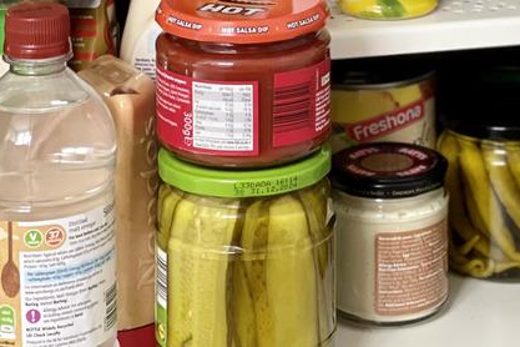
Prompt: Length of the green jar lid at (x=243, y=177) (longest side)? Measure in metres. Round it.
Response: 0.09 m.

